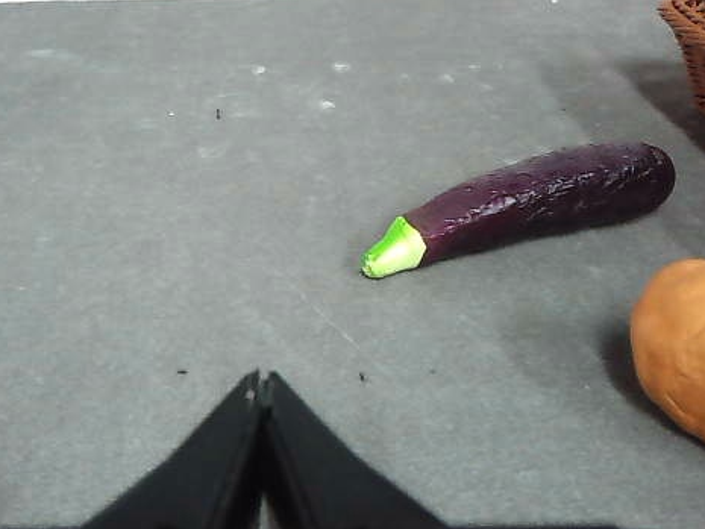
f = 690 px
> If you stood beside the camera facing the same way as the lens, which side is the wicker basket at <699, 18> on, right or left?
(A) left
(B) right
(B) right
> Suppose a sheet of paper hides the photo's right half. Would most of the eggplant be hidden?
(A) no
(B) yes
(B) yes
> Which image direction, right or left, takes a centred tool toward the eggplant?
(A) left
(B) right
(B) right
